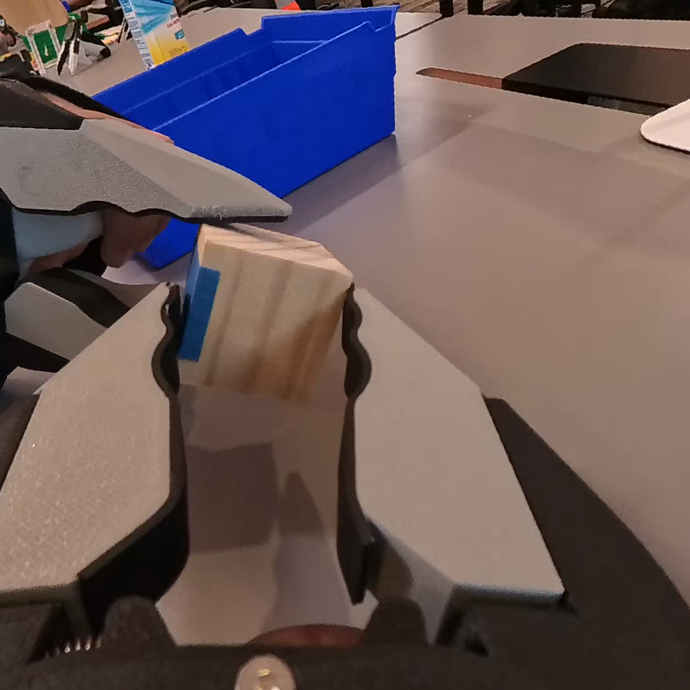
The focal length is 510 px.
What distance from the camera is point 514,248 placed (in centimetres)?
32.9

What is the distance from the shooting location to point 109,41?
2.019 meters

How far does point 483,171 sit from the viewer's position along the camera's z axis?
40.8cm

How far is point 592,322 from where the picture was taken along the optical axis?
0.273 meters

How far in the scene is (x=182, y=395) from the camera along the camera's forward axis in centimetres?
28.7

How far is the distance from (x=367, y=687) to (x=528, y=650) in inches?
0.79

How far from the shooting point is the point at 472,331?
0.283 m

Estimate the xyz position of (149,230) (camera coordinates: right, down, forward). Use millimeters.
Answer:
(-88, -52, 214)

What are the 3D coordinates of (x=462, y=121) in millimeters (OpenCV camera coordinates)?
(101, -206, 485)

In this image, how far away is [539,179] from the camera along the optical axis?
38.2cm

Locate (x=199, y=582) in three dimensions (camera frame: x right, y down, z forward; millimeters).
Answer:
(-61, 96, 203)

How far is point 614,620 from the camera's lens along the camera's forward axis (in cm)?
6.6

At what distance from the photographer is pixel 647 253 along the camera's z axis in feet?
0.996
